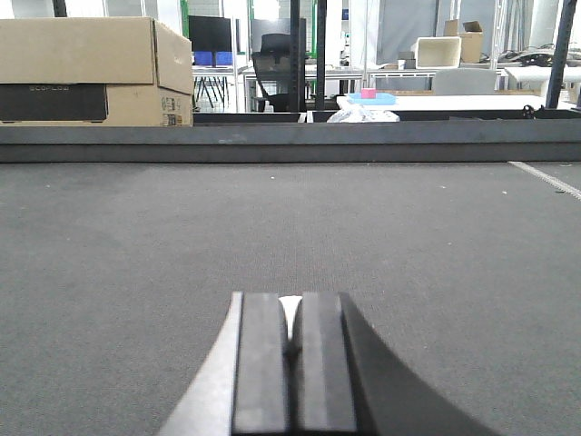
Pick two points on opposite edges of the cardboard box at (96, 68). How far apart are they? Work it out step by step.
Actual span ≈ 21.4 cm
Edges: (96, 18), (96, 124)
Span in pixels = 124 - 18 = 106 px
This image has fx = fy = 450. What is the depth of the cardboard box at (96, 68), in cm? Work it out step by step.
Distance = focal length × actual span / span in pixels = 450 × 21.4 / 106 = 90.8 cm
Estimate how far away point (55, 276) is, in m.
0.481
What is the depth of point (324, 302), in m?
0.103
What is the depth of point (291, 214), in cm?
63.6
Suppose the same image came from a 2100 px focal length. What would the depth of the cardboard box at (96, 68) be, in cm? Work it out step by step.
Distance = focal length × actual span / span in pixels = 2100 × 21.4 / 106 = 424.0 cm
